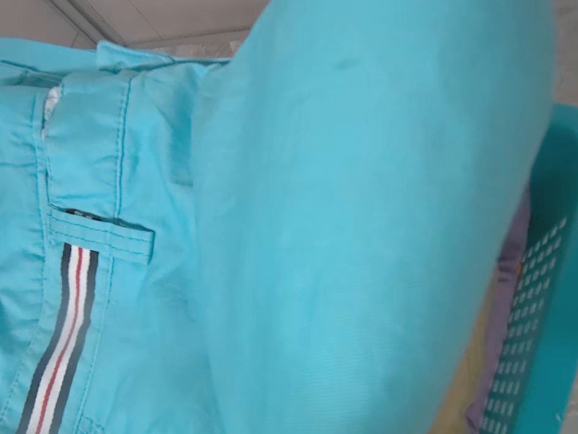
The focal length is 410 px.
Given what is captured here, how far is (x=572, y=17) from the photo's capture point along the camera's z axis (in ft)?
1.181

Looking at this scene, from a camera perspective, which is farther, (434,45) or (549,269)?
(549,269)

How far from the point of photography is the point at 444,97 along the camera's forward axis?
57 mm

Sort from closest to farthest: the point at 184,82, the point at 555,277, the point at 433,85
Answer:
the point at 433,85 → the point at 184,82 → the point at 555,277

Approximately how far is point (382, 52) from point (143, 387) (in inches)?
6.69

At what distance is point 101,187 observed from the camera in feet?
0.635

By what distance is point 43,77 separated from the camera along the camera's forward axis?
0.221 metres

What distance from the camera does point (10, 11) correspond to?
1.940ft

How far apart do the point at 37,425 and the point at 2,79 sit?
0.168 meters

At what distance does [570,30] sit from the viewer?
357mm

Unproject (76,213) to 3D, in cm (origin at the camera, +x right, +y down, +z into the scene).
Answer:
(-10.2, -0.1, 19.7)

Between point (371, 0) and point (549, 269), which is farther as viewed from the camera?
point (549, 269)

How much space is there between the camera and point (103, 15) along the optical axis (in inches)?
24.96

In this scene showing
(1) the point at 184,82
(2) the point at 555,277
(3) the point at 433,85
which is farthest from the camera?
(2) the point at 555,277

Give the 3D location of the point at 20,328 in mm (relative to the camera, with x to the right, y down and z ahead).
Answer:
(-137, 54, 206)

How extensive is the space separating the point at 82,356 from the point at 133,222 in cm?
6.9

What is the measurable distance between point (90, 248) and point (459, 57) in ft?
0.612

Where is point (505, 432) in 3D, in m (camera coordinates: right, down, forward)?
(0.105, 0.098, 0.195)

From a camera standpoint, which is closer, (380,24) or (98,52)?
(380,24)

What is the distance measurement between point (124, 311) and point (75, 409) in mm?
53

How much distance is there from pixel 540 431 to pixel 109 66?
26.2 cm

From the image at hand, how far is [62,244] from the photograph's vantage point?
0.201m

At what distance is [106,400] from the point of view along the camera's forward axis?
18.7 centimetres
